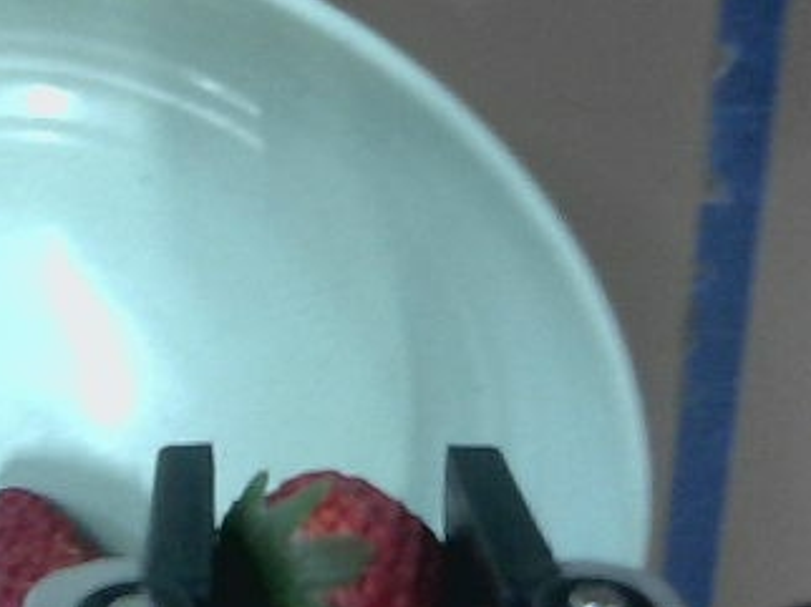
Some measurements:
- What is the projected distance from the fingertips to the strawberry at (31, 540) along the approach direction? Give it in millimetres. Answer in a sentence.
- It's 36 millimeters.
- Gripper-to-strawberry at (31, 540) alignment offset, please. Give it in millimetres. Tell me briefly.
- Approximately 49 millimeters to the left and 21 millimeters down.
